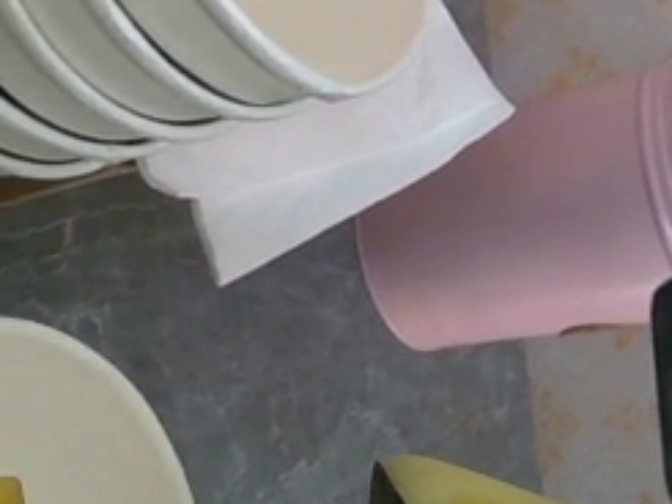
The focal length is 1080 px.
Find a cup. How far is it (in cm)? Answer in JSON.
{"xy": [555, 225], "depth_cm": 45.0}
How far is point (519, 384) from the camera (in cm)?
60.6
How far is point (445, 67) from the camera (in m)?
0.45
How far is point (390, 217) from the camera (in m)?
0.50
